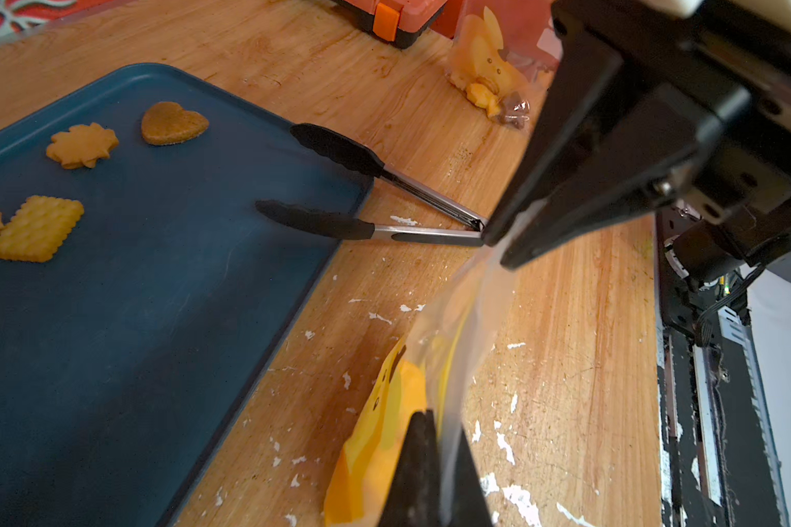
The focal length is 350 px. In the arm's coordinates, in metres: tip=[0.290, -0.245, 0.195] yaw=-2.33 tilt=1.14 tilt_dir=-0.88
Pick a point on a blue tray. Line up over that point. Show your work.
Blue tray: at (106, 351)
Going straight down, the gripper lands at: (441, 429)
Error right in the image ≈ -0.180 m
Error up in the image ≈ 0.062 m
Image right, in the arm's axes = (cos(yaw), sin(yaw)) = (cos(-2.33), sin(-2.33)) = (-0.688, -0.725)
Image up, in the arm's axes = (-sin(yaw), cos(yaw)) = (0.725, -0.688)
Move = error right × image right + error up × image up = -0.180 × (-0.688, -0.725) + 0.062 × (0.725, -0.688) = (0.169, 0.088) m
Goal = tip + move = (0.290, -0.245) + (0.169, 0.088) = (0.459, -0.157) m
Length of the move = √(0.169² + 0.088²) = 0.191 m
Lined up before moving (within 0.02 m)? 0.191 ≥ 0.02, so no
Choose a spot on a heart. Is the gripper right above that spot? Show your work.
Heart: at (172, 124)
Going straight down, the gripper lands at: (441, 429)
Error right in the image ≈ -0.218 m
Error up in the image ≈ 0.253 m
Image right, in the arm's axes = (cos(yaw), sin(yaw)) = (cos(-2.33), sin(-2.33)) = (-0.688, -0.725)
Image up, in the arm's axes = (-sin(yaw), cos(yaw)) = (0.725, -0.688)
Move = error right × image right + error up × image up = -0.218 × (-0.688, -0.725) + 0.253 × (0.725, -0.688) = (0.333, -0.016) m
Goal = tip + move = (0.290, -0.245) + (0.333, -0.016) = (0.623, -0.261) m
Length of the move = √(0.333² + (-0.016)²) = 0.333 m
Lined up (within 0.02 m)? 0.333 ≥ 0.02, so no
